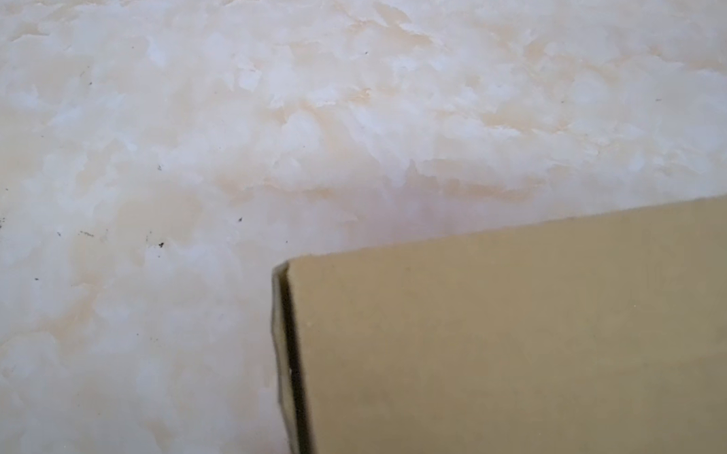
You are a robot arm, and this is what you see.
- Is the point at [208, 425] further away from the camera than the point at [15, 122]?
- No
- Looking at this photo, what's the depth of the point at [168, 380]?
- Approx. 8.4in
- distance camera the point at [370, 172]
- Approx. 11.4in
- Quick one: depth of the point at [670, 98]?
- Approx. 13.8in
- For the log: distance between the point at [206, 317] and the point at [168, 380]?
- Approx. 1.4in
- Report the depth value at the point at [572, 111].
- Approx. 13.2in
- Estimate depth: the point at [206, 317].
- Approx. 9.1in
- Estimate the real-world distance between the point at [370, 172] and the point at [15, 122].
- Approx. 8.9in
